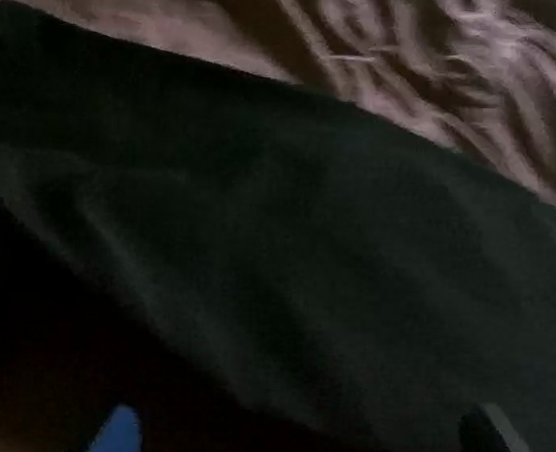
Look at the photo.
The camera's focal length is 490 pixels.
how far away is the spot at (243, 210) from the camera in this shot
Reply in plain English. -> Approximately 16.9 cm.
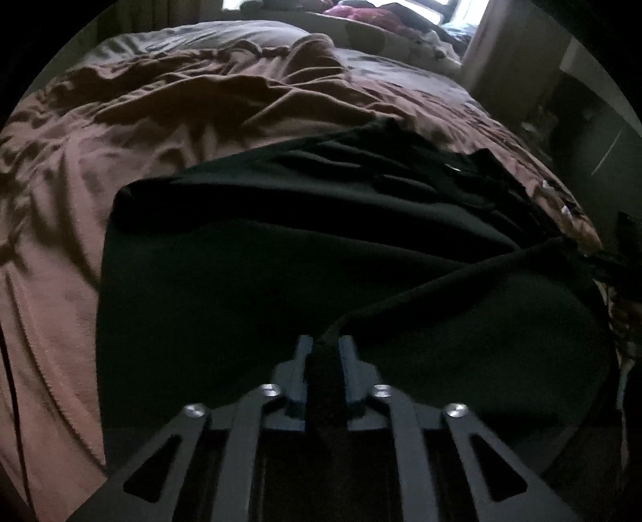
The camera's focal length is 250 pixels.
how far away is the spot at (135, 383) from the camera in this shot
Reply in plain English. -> Approximately 8.7 cm.
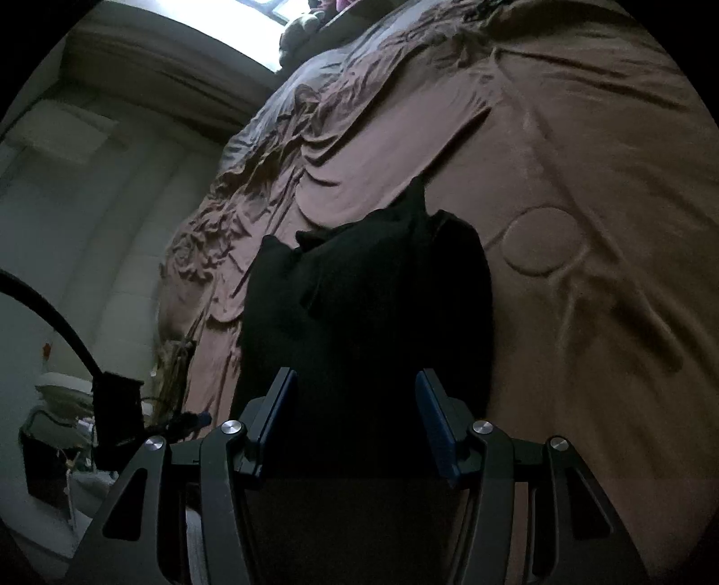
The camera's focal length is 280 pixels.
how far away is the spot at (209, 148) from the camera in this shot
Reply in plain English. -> Approximately 156.1 cm.
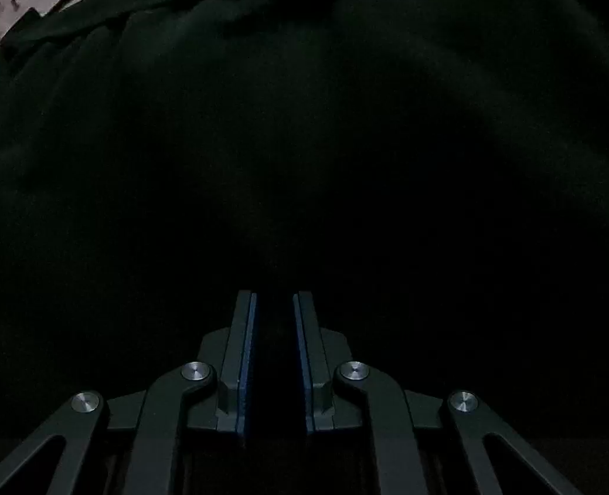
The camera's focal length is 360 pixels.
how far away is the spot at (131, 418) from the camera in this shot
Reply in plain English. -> Approximately 6.7 cm.
